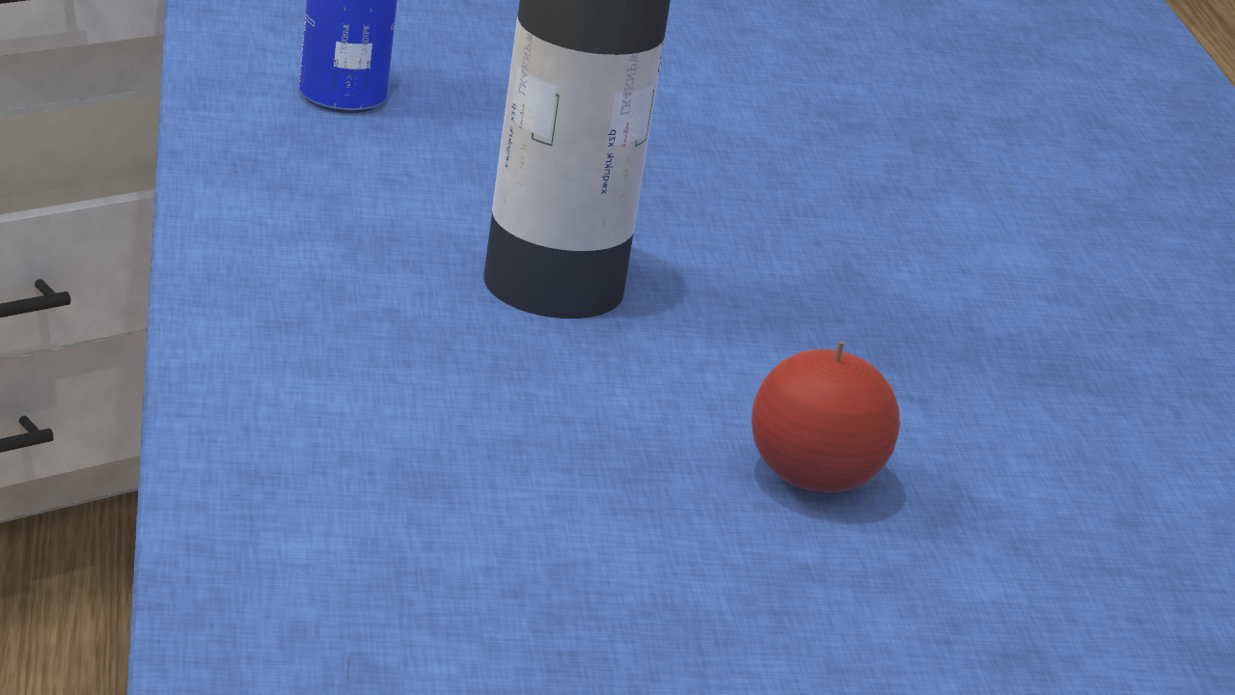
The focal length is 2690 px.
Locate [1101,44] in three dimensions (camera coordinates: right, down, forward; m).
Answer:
(0.340, -0.212, 1.885)

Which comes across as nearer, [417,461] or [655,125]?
[417,461]

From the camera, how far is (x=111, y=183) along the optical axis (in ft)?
8.012

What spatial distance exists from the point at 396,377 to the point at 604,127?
0.166m

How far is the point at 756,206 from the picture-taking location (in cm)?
156.7

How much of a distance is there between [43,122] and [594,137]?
1.135m

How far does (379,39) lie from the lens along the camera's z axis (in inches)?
62.31

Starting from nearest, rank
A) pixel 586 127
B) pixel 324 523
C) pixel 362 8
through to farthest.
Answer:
pixel 324 523 < pixel 586 127 < pixel 362 8

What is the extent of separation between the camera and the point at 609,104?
1353 millimetres

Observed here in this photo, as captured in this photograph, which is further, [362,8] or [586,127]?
[362,8]

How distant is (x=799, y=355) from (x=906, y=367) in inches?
5.99

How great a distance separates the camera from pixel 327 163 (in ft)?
5.038

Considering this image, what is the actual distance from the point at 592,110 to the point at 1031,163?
0.425m

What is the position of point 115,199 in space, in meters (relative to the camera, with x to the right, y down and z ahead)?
(-0.401, -0.118, 2.145)

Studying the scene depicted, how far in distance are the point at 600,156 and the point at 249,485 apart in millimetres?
267

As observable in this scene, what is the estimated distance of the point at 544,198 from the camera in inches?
54.23

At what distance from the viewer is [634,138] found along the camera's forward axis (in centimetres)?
137.4

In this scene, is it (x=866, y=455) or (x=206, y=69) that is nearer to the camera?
(x=866, y=455)

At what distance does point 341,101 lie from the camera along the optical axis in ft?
5.226

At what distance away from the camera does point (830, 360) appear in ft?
4.160

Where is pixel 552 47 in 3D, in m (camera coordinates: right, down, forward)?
(-0.033, -0.150, 1.342)

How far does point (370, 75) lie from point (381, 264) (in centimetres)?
19.7

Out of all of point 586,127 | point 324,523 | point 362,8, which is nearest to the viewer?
point 324,523
